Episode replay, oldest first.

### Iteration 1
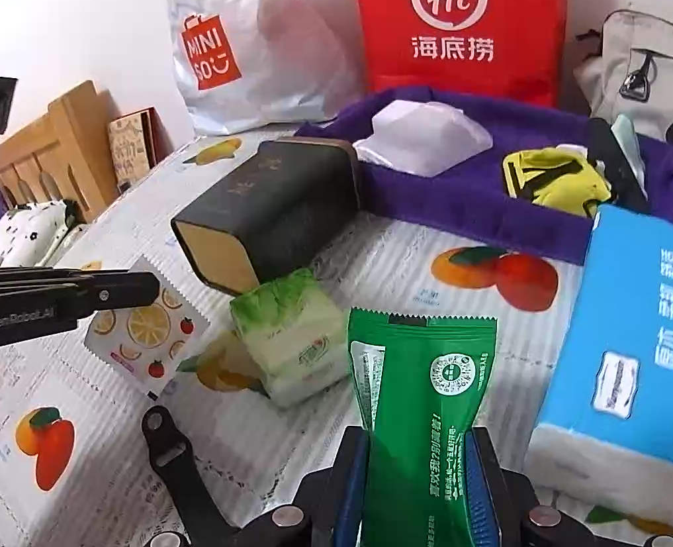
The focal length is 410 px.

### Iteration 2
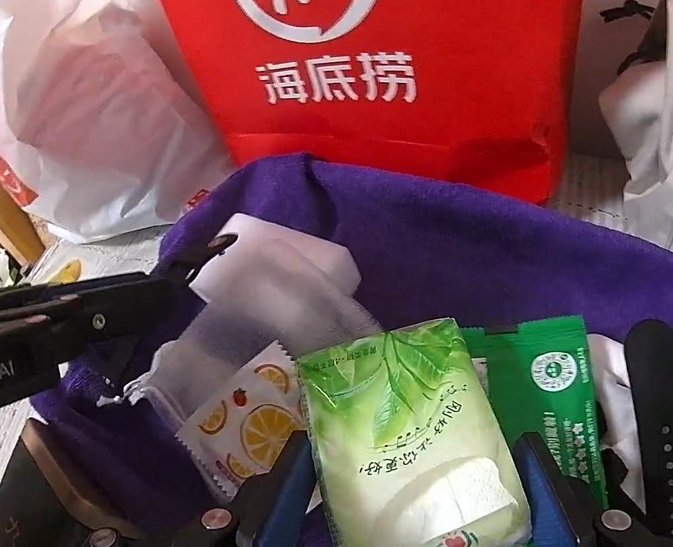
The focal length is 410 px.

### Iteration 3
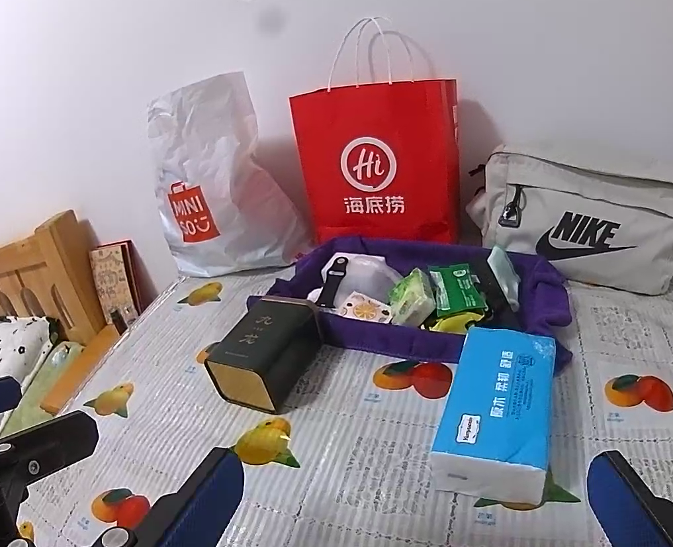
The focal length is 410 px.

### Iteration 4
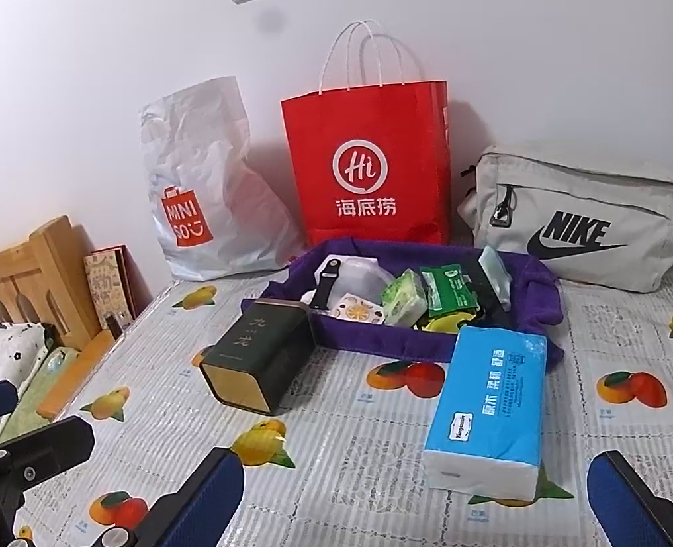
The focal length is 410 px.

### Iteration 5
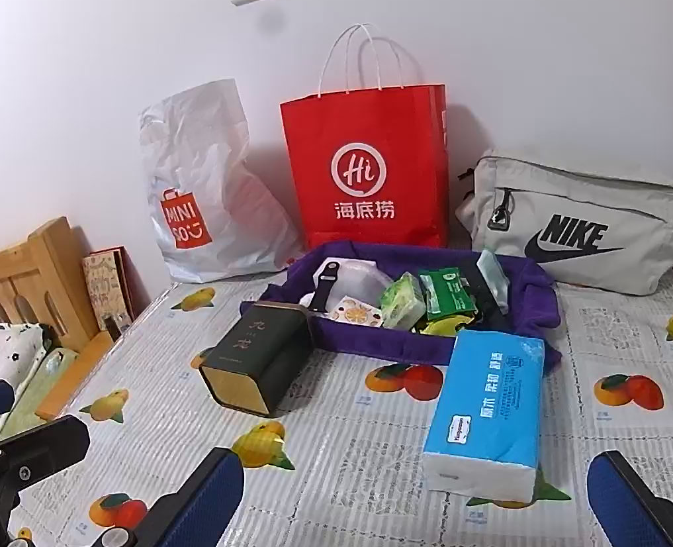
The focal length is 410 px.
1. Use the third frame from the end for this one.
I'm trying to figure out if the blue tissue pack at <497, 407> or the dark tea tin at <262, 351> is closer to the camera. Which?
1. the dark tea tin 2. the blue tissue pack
2
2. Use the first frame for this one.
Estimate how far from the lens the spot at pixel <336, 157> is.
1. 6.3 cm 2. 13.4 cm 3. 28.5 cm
3
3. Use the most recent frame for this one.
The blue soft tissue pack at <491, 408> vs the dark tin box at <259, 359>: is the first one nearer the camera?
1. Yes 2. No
1
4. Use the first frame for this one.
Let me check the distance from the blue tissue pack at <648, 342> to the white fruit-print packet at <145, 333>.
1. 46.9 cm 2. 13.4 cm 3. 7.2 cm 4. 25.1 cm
4
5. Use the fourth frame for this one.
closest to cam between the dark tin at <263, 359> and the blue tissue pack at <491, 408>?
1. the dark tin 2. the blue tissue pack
2
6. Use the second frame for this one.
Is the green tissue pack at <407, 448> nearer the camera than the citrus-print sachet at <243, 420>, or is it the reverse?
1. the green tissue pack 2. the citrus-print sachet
1
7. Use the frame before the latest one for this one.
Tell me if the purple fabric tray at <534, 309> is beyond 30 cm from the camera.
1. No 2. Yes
2
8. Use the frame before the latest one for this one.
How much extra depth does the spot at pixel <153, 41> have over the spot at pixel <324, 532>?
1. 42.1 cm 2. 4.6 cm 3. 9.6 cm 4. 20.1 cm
1
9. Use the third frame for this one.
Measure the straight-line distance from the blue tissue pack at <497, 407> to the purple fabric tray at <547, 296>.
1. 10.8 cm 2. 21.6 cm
2
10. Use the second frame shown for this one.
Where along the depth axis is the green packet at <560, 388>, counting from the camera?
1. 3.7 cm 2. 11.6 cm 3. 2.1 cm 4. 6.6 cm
2
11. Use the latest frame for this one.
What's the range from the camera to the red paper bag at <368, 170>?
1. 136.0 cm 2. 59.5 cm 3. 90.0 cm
2
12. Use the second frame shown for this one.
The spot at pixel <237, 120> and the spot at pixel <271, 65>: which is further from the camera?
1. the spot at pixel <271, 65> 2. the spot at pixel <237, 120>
2
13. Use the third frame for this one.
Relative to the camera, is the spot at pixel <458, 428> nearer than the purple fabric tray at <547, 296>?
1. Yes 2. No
1
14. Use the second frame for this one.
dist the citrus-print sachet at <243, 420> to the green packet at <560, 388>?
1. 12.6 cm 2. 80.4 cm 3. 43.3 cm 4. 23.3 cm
1
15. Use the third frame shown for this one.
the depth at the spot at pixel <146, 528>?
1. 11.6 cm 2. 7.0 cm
2
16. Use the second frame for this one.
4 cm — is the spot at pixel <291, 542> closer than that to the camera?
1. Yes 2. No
2
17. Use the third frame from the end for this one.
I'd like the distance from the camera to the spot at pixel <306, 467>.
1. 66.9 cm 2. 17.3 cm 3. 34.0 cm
3
